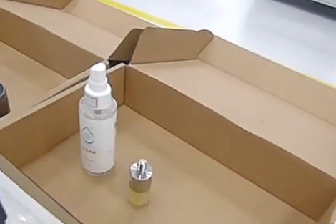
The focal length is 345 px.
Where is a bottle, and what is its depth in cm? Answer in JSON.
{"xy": [98, 124], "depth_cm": 36.0}
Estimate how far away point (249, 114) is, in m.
0.484
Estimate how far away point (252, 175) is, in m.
0.425
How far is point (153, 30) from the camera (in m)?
0.489
